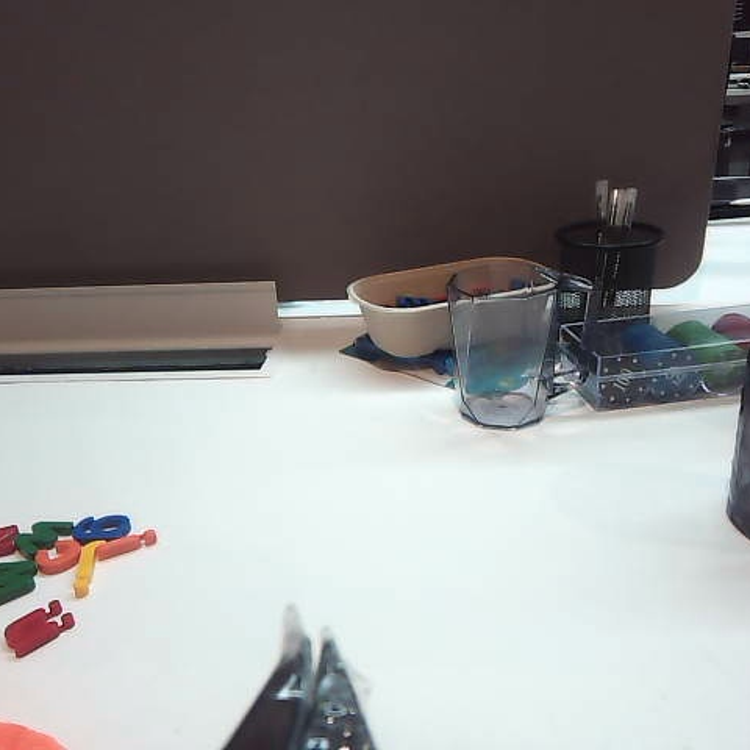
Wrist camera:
Measure the sideways offset of the letter magnets near (21, 569) from the jaws.

left: 189 millimetres

how far do I still have to push forward to be even with the letter magnets near (21, 569)

approx. 207 millimetres

